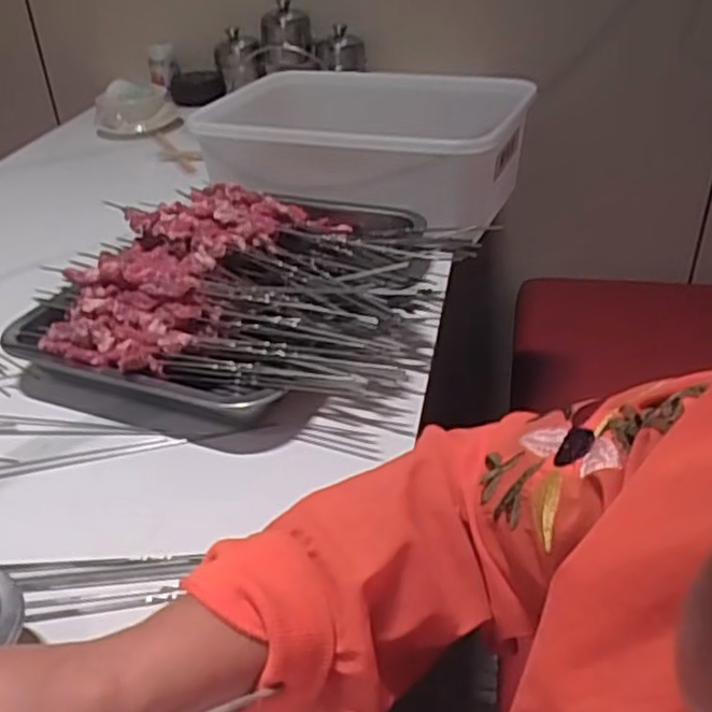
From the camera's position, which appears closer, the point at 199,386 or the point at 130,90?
the point at 199,386

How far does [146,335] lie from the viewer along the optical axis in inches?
22.42

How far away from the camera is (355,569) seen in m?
0.330

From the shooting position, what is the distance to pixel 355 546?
338mm

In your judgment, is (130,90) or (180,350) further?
(130,90)

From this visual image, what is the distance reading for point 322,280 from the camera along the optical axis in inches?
23.04

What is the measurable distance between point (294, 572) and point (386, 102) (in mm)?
877

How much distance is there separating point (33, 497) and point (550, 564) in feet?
1.153

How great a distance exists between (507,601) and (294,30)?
135.4cm

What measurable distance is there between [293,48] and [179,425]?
3.812 feet

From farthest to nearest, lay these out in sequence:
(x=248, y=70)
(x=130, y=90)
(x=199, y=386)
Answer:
(x=248, y=70) → (x=130, y=90) → (x=199, y=386)

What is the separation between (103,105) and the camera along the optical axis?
137.2cm

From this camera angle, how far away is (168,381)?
20.88 inches

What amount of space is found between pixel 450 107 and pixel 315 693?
2.947ft

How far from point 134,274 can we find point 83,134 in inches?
32.16

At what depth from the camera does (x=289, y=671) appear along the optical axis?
0.310m

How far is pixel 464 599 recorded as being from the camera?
1.157 ft

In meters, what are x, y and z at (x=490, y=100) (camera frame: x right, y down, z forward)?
(0.188, -0.356, 1.060)

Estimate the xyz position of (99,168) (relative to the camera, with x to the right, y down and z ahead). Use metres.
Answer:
(-0.389, -0.284, 1.126)

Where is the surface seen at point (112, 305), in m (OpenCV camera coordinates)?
(-0.198, -0.040, 0.599)

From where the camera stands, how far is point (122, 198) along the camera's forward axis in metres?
1.152

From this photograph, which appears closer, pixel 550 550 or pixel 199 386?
pixel 550 550

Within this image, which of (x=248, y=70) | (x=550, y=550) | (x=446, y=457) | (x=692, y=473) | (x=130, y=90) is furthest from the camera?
(x=248, y=70)
